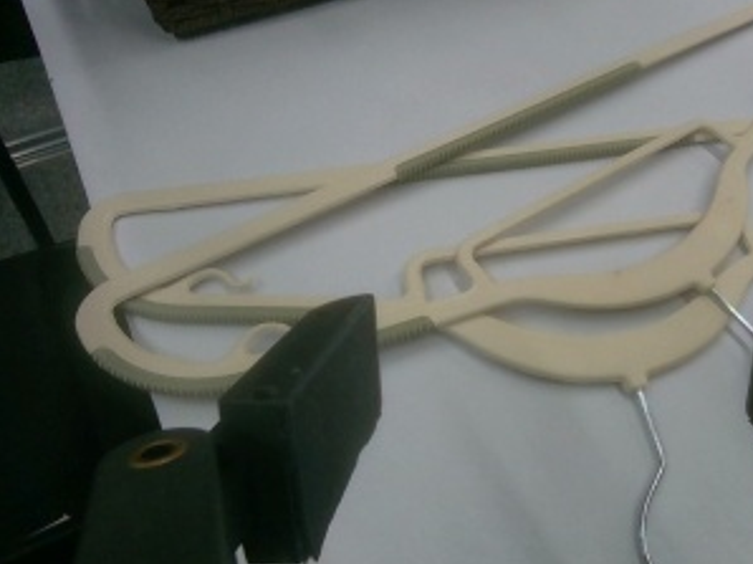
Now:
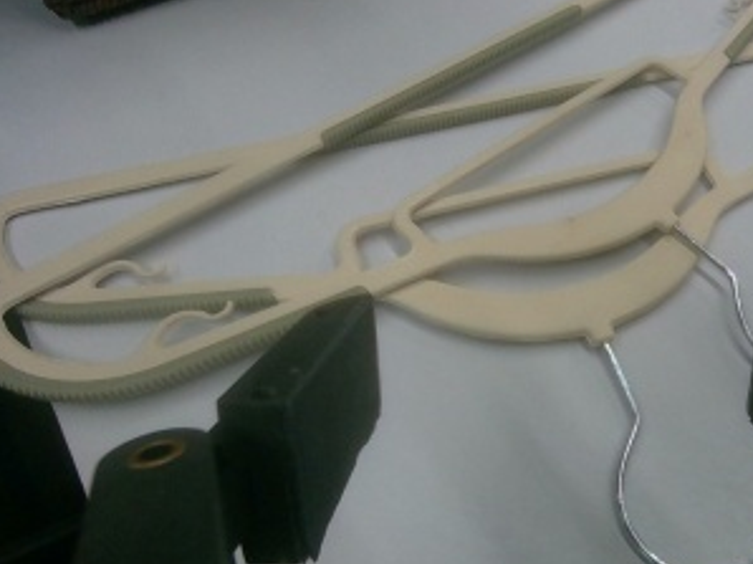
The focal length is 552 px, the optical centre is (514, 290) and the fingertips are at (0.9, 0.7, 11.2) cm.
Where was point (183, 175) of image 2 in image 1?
[271, 193]
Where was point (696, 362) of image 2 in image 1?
[719, 417]
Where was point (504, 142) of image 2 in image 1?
[562, 191]
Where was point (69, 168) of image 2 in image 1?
[169, 175]
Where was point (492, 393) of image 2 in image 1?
[534, 428]
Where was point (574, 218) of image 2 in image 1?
[620, 271]
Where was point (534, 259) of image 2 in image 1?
[581, 306]
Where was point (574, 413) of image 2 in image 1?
[607, 452]
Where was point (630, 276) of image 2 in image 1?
[666, 331]
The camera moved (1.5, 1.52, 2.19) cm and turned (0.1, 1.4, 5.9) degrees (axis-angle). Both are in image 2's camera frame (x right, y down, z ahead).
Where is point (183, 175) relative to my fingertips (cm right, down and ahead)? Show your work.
Same point in image 1: (271, 193)
Lens distortion: small
Without the rotation = (271, 193) rotated by (-0.1, -1.4, -5.9) degrees = (246, 219)
Disparity in x = 246 - 183 = 63 px
Pixels from centre = 246 - 514 = -268 px
Depth = (focal length · move right - pixels from centre · move ahead) / disparity = (552 · 1.5 - (-268) · 2.19) / 63 = (828 - (-586.92)) / 63 = 1414.92 / 63 = 22.5 cm
Right of the camera ≈ -13.7 cm
Down from the camera ≈ -4.7 cm
Offset = (right, down, depth) - fingertips = (-13.7, -4.7, 22.5) - (0.9, 0.7, 11.2) = (-14.6, -5.4, 11.3) cm
Would closing now pinch that exact spot? no
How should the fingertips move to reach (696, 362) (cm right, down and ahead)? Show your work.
Same point in image 1: (719, 417)
Lens distortion: small
Without the rotation = (719, 417) rotated by (-0.1, -1.4, -5.9) degrees = (716, 396)
Disparity in y = 396 - 362 = 34 px
Pixels from centre = 396 - 290 = 106 px
Depth = (focal length · move down - pixels from centre · move ahead) / disparity = (552 · 1.52 - 106 · 2.19) / 34 = (839.04 - 232.14) / 34 = 606.9 / 34 = 17.8 cm
Right of the camera = (x - centre x) · depth / focal length = (696 - 514) · 17.8 / 552 = 5.9 cm
Down from the camera = (y - centre y) · depth / focal length = (362 - 290) · 17.8 / 552 = 2.3 cm
Offset = (right, down, depth) - fingertips = (5.9, 2.3, 17.8) - (0.9, 0.7, 11.2) = (5.0, 1.6, 6.6) cm
Would closing now pinch that exact spot? no
